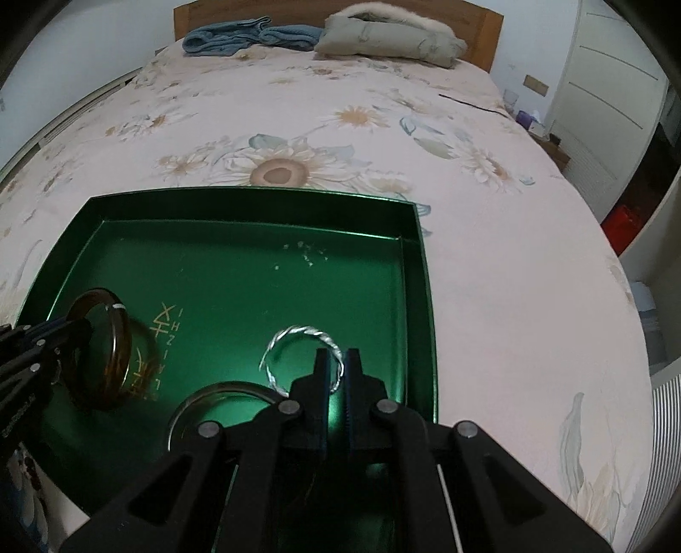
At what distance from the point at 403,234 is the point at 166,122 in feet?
1.476

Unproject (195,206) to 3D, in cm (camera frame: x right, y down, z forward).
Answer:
(-10.7, -6.0, 17.0)

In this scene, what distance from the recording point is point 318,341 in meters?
0.135

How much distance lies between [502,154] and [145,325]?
0.496 m

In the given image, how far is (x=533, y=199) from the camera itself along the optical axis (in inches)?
9.96

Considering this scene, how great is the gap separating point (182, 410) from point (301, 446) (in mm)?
77

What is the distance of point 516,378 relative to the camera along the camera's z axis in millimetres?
124

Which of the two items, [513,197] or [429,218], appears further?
[513,197]

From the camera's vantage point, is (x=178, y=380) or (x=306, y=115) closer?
(x=178, y=380)

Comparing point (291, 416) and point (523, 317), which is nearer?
point (291, 416)

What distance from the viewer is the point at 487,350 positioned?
0.135m

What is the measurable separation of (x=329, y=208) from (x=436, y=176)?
0.144 meters

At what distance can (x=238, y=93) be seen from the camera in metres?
0.395

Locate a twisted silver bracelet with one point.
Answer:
(298, 330)

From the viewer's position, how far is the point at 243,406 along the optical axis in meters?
0.111

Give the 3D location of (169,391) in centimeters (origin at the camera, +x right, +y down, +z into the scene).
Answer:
(-9.0, 5.7, 11.1)

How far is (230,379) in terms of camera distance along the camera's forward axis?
0.120 meters

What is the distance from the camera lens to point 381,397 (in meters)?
0.080
